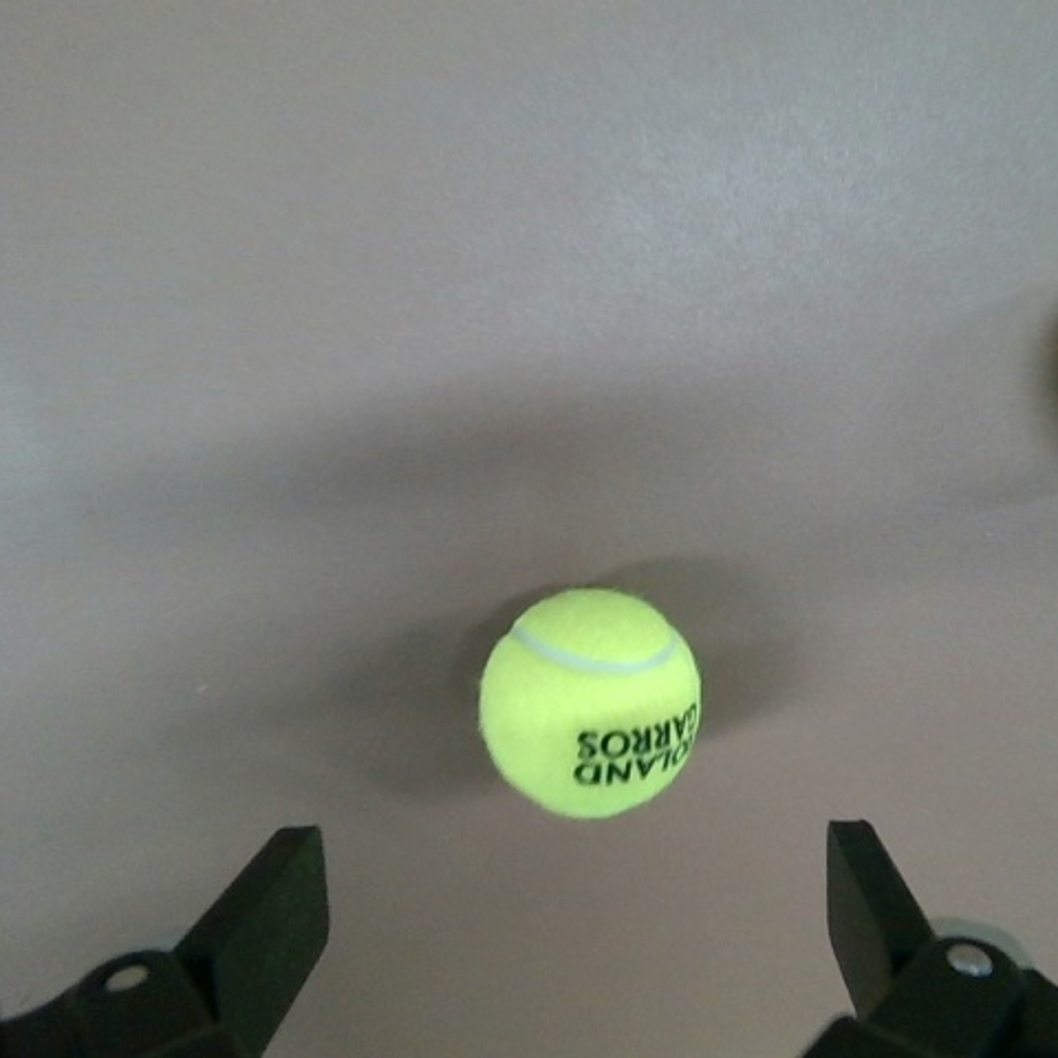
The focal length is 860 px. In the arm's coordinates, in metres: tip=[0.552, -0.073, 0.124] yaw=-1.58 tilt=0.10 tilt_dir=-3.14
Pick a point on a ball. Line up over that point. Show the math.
Ball: at (589, 702)
Spot straight below the gripper: (591, 687)
Offset right in the image ~ 0.000 m
Offset up in the image ~ -0.004 m
Image right, in the arm's axes = (cos(yaw), sin(yaw)) = (cos(-1.58), sin(-1.58)) = (-0.009, -1.000)
Image up, in the arm's axes = (-sin(yaw), cos(yaw)) = (1.000, -0.009)
Move = offset right * image right + offset up * image up = 0.000 * (-0.009, -1.000) + (-0.004) * (1.000, -0.009) = (-0.004, 0.000) m
Goal = tip + move = (0.552, -0.073) + (-0.004, 0.000) = (0.548, -0.073) m
Distance to move = sqrt((-0.004)**2 + 0.000**2) = 0.004 m
Lined up before the move (within 0.02 m)? 0.004 < 0.02, so yes
